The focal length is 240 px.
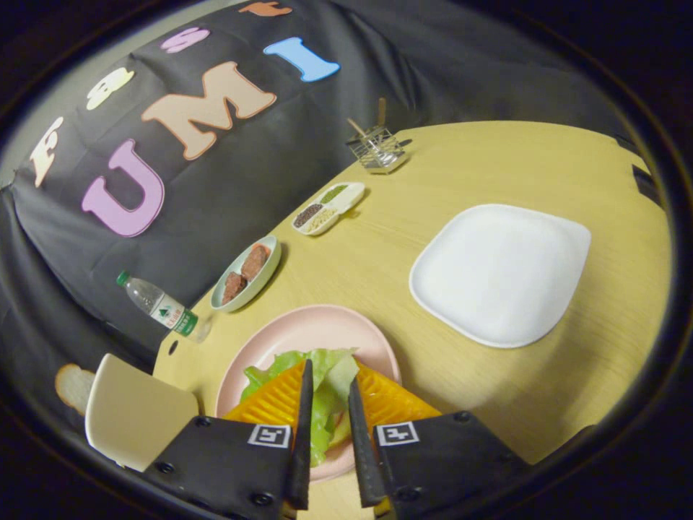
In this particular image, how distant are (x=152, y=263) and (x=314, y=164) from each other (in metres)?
0.686

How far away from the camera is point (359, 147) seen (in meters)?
0.452

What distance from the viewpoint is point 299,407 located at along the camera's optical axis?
85mm

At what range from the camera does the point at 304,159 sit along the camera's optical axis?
0.704 m

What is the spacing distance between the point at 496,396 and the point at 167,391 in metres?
0.377

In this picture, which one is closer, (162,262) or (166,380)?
(166,380)

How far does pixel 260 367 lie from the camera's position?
0.221 m

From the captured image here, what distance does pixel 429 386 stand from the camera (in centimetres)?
13.3

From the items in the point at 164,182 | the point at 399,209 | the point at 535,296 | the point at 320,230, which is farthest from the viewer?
the point at 164,182

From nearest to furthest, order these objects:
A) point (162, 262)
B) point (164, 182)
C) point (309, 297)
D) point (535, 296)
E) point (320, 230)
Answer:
point (535, 296), point (309, 297), point (320, 230), point (164, 182), point (162, 262)

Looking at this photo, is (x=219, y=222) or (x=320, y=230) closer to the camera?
(x=320, y=230)

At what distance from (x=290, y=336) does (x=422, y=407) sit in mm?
176

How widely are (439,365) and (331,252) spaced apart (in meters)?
0.254

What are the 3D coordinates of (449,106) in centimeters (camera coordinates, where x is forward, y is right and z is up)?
(73.0, 45.1, 75.6)

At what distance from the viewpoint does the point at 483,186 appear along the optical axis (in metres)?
0.255

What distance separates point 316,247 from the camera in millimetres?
401

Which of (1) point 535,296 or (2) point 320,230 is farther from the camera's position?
(2) point 320,230

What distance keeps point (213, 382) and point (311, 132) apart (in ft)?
2.654

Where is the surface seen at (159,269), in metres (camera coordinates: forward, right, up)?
(0.638, -0.647, -0.028)

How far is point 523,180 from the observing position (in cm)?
21.0

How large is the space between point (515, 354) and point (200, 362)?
0.466 m

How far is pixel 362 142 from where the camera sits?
0.430 metres

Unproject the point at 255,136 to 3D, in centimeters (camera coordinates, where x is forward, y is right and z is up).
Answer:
(61.2, -27.7, 45.0)
